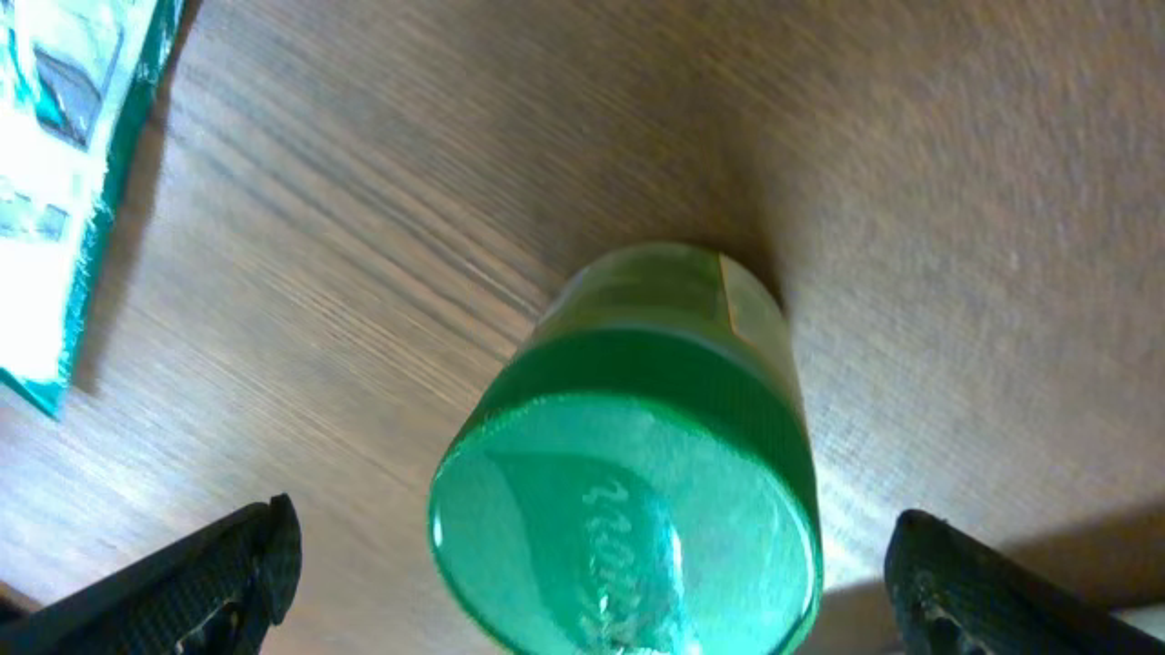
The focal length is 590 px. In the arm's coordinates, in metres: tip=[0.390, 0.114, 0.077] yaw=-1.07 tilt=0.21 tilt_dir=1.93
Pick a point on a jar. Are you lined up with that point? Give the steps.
Jar: at (627, 501)
Spot straight below the gripper: (576, 542)
Error right in the image ≈ 0.008 m
Error up in the image ≈ 0.010 m
Image right, in the arm's axes = (cos(yaw), sin(yaw)) = (cos(-1.07), sin(-1.07)) = (0.480, -0.877)
Image up, in the arm's axes = (-sin(yaw), cos(yaw)) = (0.877, 0.480)
Move = error right × image right + error up × image up = 0.008 × (0.480, -0.877) + 0.010 × (0.877, 0.480) = (0.013, -0.002) m
Target = tip + move = (0.390, 0.114) + (0.013, -0.002) = (0.403, 0.112) m
Distance to move = √(0.013² + (-0.002)²) = 0.013 m
Lined up (within 0.02 m)? 0.013 < 0.02, so yes
